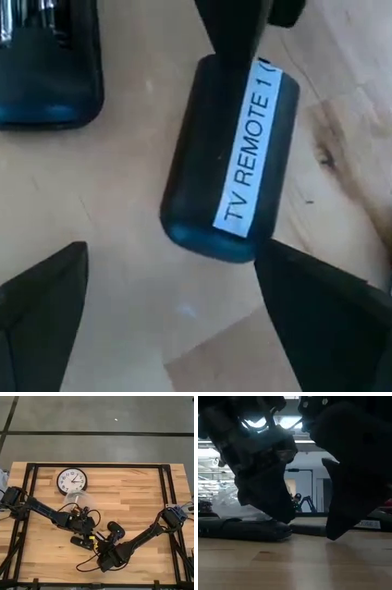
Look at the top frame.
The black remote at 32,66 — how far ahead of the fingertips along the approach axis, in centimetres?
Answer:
1.6 cm
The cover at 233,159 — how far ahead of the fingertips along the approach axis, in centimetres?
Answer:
1.8 cm
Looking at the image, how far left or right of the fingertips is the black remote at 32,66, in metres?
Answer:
0.044 m to the left
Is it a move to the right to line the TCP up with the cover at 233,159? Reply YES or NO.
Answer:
YES
